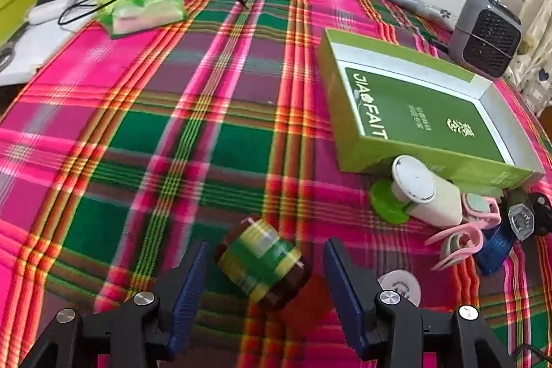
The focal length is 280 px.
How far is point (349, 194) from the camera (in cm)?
17.2
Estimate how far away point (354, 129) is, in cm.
15.9
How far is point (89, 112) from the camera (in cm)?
18.6
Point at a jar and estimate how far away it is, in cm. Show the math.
Location: (263, 265)
Edge pixels: (233, 234), (296, 296)
Apparent span = √((296 - 233)² + (296 - 234)²) = 88 px
Actual span ≈ 4.0 cm
Distance = focal length · actual span / apparent span = 280 · 4.0 / 88 = 12.7 cm
